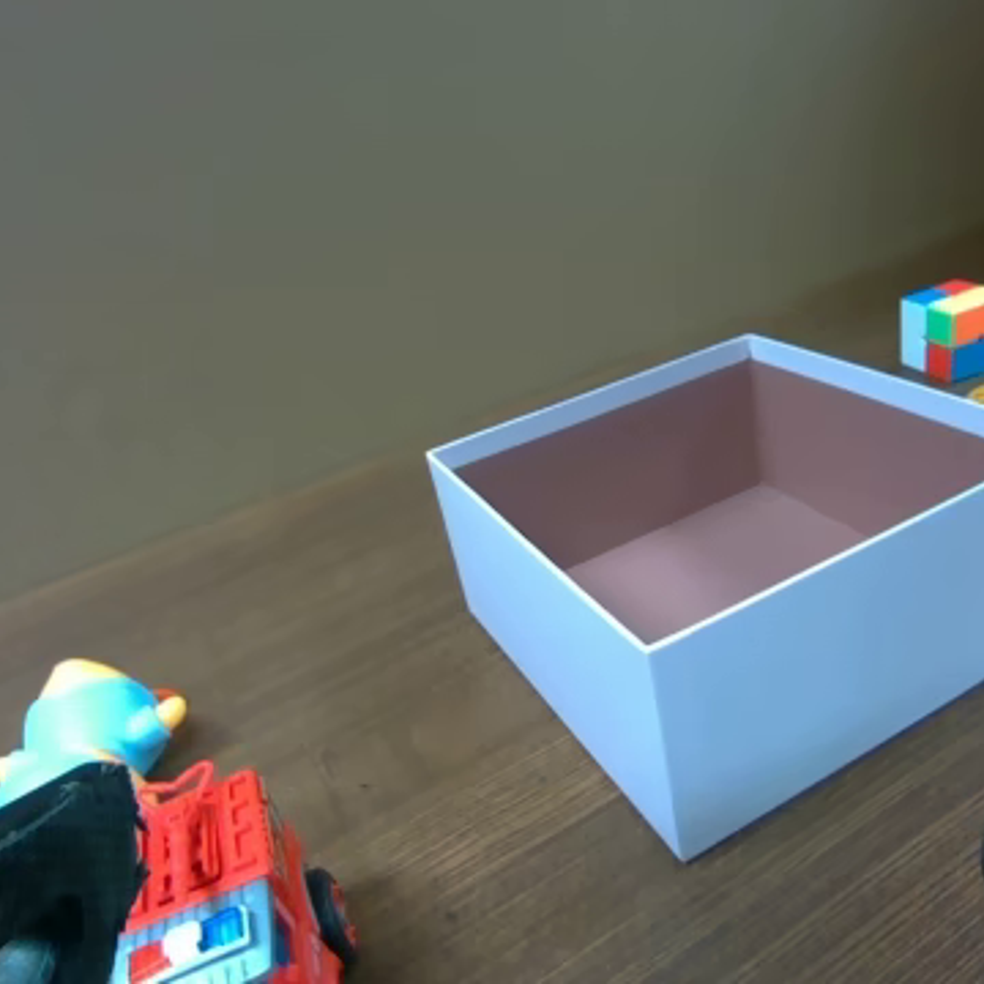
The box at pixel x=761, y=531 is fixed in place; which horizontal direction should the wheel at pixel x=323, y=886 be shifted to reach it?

right

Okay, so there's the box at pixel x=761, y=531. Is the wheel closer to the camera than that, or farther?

closer

